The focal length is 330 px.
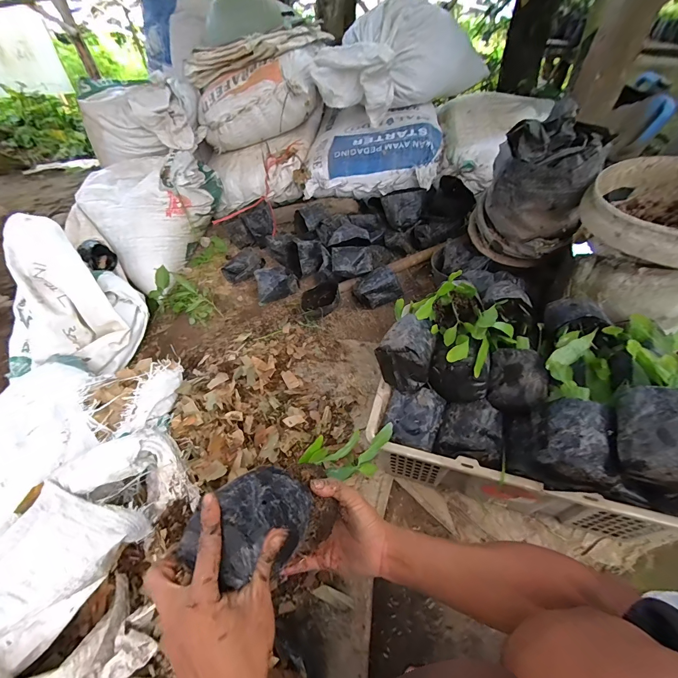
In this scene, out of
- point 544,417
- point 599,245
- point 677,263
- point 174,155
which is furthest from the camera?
point 174,155

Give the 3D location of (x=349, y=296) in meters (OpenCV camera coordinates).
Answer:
(0.031, -0.125, 0.964)

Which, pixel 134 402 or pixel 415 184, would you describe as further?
pixel 415 184

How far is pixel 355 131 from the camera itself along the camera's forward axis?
1148 millimetres

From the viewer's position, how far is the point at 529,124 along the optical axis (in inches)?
24.77

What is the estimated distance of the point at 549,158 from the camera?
0.63 m

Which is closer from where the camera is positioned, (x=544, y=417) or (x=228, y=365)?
(x=544, y=417)

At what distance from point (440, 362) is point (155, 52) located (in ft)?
5.32

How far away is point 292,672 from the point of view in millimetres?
415

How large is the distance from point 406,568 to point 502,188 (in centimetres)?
72.8

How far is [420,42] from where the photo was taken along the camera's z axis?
1038mm

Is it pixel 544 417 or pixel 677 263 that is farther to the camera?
pixel 677 263

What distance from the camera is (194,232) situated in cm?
108.6

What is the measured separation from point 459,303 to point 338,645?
57.3cm

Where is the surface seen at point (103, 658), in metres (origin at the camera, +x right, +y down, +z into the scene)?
(-0.338, 0.458, 0.475)

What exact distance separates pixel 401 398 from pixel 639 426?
11.88 inches

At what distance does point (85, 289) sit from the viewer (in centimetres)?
84.4

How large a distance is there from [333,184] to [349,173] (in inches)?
2.38

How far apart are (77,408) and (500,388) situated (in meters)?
0.77

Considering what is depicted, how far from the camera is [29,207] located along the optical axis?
62.84 inches

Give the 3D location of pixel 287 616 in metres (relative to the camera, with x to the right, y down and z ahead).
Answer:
(-0.082, 0.440, 0.525)

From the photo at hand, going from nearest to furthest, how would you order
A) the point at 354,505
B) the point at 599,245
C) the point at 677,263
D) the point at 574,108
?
1. the point at 354,505
2. the point at 677,263
3. the point at 599,245
4. the point at 574,108

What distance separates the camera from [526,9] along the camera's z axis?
1549 millimetres
